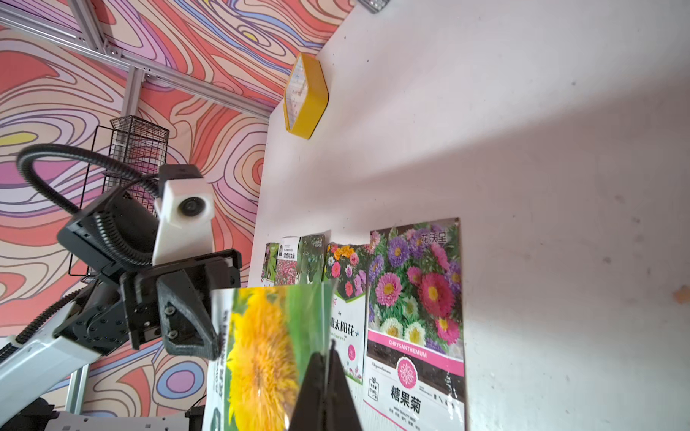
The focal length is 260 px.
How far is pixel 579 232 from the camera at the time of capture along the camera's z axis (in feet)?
0.525

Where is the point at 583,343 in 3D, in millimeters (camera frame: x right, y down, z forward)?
(132, 67, 151)

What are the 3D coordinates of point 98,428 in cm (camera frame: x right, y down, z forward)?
(-37.3, 30.2, 35.5)

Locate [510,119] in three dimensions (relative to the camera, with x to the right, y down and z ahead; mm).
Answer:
(123, -67, 202)

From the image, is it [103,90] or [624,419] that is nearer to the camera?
[624,419]

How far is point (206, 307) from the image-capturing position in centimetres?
20.4

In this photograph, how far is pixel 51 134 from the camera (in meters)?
0.572

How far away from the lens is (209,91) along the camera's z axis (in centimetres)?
76.8

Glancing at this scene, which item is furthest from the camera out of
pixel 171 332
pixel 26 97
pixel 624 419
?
pixel 26 97

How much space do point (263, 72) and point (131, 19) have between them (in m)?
0.305

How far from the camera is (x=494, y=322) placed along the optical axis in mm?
189

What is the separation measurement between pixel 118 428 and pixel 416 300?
1.649 ft

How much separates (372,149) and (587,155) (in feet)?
0.701

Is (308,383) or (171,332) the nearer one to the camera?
(308,383)

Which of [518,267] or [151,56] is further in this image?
[151,56]

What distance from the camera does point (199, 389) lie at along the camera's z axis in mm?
731

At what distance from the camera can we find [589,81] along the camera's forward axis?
6.56 inches

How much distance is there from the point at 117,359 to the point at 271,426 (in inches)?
32.09

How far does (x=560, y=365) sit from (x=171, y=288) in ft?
0.887

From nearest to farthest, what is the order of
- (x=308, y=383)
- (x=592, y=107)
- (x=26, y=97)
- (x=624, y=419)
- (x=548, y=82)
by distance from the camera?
(x=308, y=383) → (x=624, y=419) → (x=592, y=107) → (x=548, y=82) → (x=26, y=97)

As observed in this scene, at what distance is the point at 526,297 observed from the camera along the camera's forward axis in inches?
6.93

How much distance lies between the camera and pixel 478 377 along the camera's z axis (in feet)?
0.629

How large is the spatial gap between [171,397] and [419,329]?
2.712 ft
